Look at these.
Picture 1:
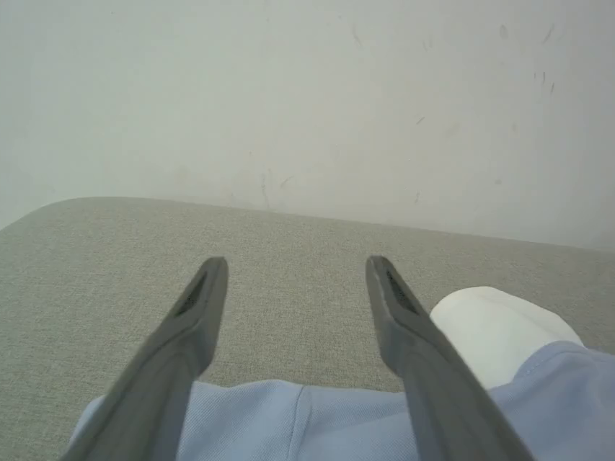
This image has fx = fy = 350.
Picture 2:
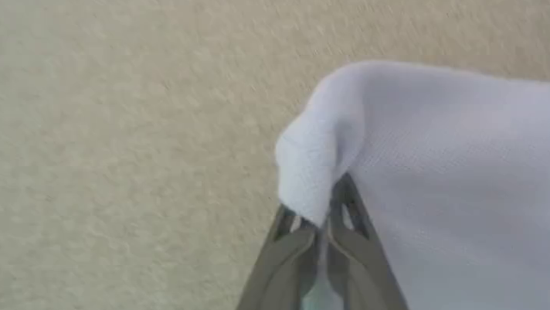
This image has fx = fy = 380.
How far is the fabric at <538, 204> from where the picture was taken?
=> around 5.7 in
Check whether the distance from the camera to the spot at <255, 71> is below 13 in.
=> yes
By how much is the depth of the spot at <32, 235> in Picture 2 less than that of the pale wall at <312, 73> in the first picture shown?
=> 13.3 in
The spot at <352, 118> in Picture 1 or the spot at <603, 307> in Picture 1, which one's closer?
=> the spot at <603, 307> in Picture 1
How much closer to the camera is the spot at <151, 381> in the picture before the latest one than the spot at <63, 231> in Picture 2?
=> 4.9 in
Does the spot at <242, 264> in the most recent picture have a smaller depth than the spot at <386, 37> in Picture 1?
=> yes
